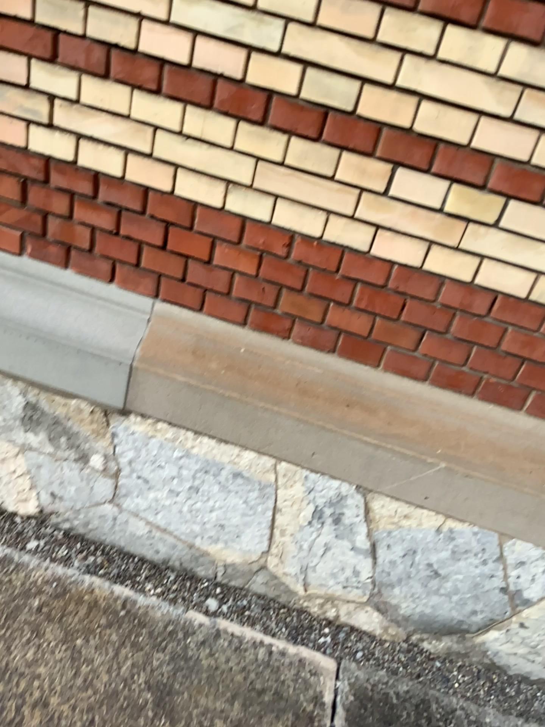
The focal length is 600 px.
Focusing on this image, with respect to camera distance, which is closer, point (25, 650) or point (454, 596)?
point (25, 650)

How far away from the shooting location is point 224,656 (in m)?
1.69

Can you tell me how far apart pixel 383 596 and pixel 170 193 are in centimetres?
131

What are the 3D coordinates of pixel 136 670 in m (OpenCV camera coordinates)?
(-0.36, 0.84, 1.60)

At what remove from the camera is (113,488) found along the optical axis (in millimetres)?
1815

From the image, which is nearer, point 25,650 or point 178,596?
point 25,650

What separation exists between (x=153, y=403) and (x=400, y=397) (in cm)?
67

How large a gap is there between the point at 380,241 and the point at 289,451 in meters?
0.60

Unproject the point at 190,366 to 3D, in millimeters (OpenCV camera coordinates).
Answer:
(-217, 28, 1591)

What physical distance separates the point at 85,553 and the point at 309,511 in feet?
2.41

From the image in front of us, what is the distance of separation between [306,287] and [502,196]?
493 mm

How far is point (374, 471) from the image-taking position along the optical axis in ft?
5.21

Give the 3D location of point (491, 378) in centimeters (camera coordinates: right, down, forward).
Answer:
(56, 6, 152)

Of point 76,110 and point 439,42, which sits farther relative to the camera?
point 76,110

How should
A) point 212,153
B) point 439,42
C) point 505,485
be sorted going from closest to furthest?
1. point 439,42
2. point 212,153
3. point 505,485

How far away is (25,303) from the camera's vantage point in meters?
1.63

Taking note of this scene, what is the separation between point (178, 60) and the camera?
1.32m

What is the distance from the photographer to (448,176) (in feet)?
4.31

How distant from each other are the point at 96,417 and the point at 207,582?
64cm

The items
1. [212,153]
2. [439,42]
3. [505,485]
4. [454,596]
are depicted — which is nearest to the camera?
[439,42]

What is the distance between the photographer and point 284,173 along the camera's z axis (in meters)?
1.39

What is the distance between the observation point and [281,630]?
180 centimetres

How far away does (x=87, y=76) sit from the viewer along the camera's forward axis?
1.37 m
